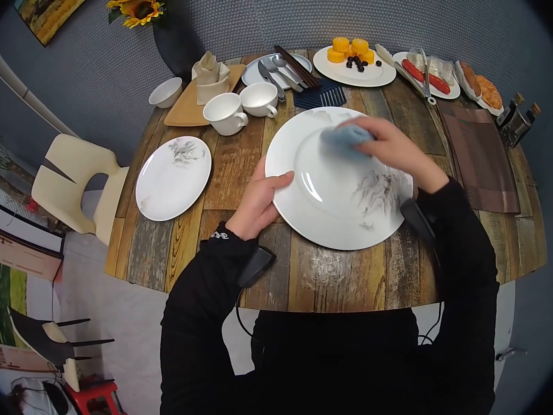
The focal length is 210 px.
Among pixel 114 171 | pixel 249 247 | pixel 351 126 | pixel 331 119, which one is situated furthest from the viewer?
pixel 114 171

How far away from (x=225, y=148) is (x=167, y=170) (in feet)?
0.453

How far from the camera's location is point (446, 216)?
0.709 ft

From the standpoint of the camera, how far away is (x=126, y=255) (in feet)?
1.223

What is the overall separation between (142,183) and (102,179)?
30.85 inches

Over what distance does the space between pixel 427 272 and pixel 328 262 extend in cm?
17.4

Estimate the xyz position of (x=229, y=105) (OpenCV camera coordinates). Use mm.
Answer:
(-91, -199, 378)

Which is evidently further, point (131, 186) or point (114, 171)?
point (114, 171)

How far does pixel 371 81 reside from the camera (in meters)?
0.427

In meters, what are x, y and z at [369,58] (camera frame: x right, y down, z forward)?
(0.258, -0.404, 0.436)

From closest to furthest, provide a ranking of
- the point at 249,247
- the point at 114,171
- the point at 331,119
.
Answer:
the point at 249,247 < the point at 331,119 < the point at 114,171

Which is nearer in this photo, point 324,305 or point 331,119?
point 324,305

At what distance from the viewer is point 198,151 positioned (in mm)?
418

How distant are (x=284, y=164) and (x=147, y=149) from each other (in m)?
0.387

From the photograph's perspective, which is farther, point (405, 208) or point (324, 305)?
point (324, 305)

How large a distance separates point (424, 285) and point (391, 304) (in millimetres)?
66

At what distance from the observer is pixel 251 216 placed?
0.983 ft

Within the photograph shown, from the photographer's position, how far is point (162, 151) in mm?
438

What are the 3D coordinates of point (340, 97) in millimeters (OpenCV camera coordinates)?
(148, -249, 424)

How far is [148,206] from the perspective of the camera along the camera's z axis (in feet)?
1.279

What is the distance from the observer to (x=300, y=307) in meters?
0.294

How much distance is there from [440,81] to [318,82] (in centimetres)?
35.6

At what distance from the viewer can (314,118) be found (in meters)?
0.357
